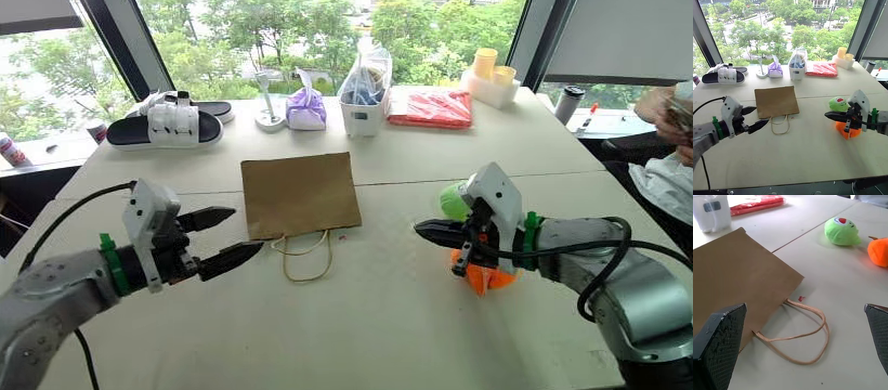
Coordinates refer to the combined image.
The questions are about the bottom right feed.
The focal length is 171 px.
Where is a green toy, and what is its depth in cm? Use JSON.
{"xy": [842, 231], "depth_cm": 38.5}
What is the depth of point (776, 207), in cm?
59.8
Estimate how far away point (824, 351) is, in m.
0.227
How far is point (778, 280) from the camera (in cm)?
29.3
